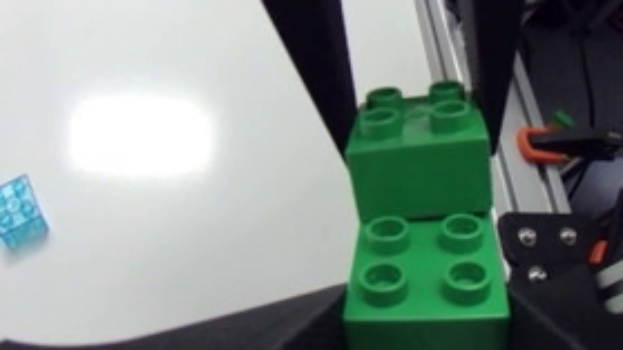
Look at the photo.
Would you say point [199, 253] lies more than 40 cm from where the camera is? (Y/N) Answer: N
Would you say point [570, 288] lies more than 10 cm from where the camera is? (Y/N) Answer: Y
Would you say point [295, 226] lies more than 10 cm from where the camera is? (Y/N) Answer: Y
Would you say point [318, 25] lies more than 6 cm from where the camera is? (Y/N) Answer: Y
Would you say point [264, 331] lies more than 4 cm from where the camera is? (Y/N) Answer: Y
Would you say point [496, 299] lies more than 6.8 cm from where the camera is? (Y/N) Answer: Y
